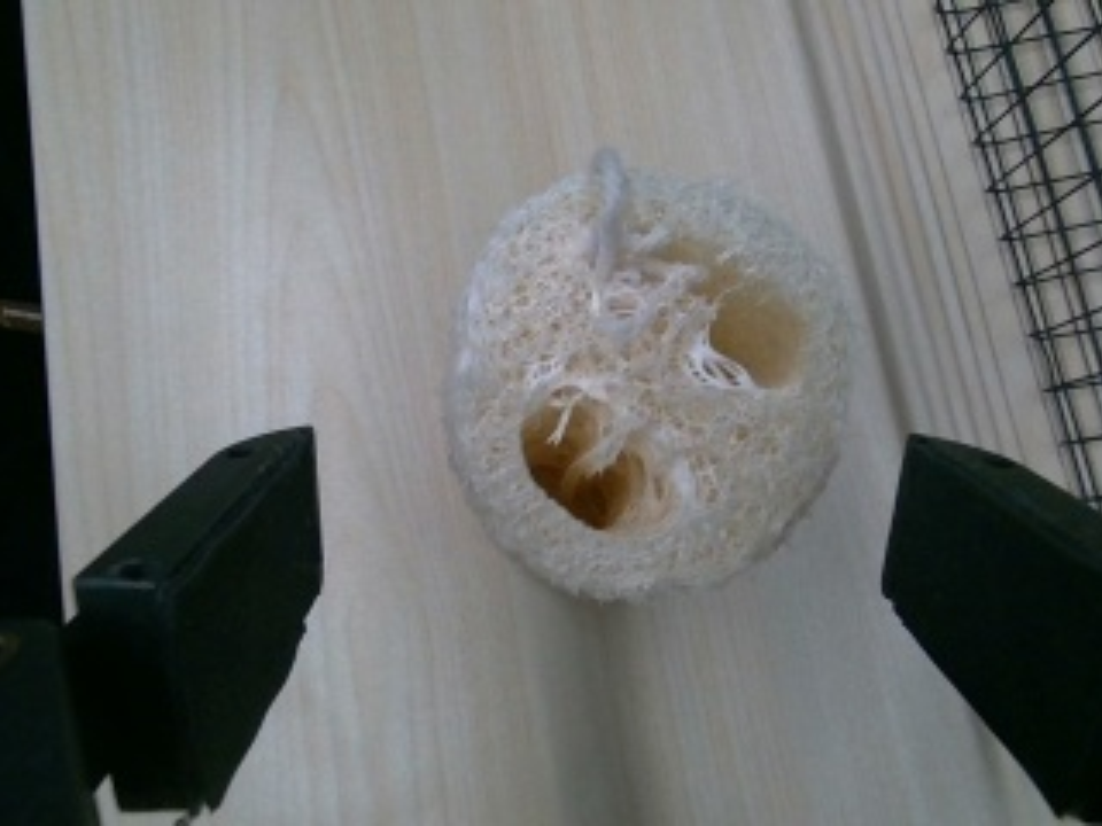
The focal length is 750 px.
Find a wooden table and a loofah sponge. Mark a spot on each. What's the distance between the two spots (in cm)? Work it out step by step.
Wooden table: pixel (318, 221), depth ≈ 19.3 cm
Loofah sponge: pixel (645, 390), depth ≈ 10.7 cm
Offset across the image ≈ 8.4 cm
Depth offset = 19.3 − 10.7 = 8.6 cm
Total distance = √(offset across the image² + depth offset²) = √(8.4² + 8.6²) = 12.0 cm
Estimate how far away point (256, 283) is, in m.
0.190
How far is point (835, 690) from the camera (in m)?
0.173
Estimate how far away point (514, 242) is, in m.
0.104
